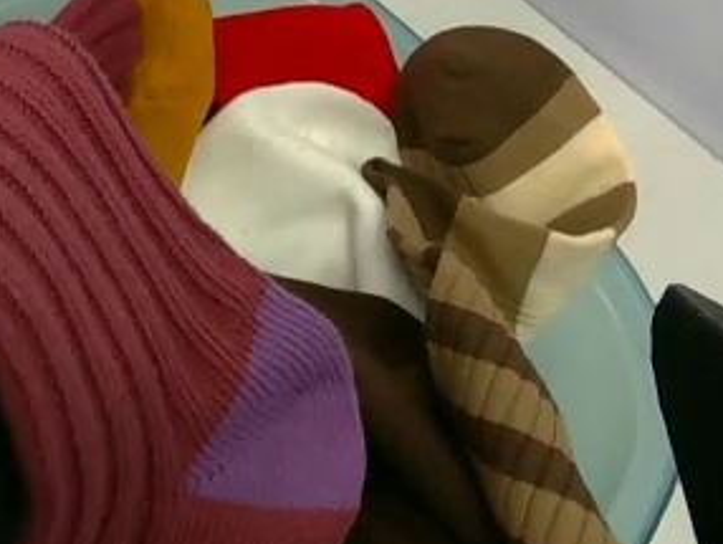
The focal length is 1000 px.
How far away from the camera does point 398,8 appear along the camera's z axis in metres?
0.515

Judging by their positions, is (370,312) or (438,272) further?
(370,312)

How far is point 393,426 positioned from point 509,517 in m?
0.035

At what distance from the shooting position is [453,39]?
1.032 feet

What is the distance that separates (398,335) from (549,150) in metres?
0.086

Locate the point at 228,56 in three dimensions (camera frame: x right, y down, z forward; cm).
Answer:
(-4.1, -6.7, 30.4)

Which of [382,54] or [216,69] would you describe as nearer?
[216,69]

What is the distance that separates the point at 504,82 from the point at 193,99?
0.318 feet

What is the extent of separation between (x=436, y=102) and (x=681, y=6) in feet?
0.977

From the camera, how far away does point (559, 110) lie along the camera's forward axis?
0.310 m

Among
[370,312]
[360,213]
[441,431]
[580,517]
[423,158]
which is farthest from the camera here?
[423,158]

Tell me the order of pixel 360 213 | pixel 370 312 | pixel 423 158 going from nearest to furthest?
pixel 370 312
pixel 360 213
pixel 423 158

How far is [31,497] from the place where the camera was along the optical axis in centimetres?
12.6

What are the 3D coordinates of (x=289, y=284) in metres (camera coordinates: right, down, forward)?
(-0.020, 0.003, 0.279)

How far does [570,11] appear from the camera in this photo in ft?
1.926

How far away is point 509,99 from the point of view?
309mm

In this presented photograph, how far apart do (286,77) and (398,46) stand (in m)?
0.052

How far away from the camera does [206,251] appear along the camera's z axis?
138 millimetres

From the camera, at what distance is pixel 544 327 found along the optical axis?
13.40 inches

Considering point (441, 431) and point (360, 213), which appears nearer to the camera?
point (441, 431)

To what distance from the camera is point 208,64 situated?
291 mm

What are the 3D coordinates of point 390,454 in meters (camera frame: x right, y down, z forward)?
(0.007, 0.044, 0.245)

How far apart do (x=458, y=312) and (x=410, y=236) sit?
0.150 feet
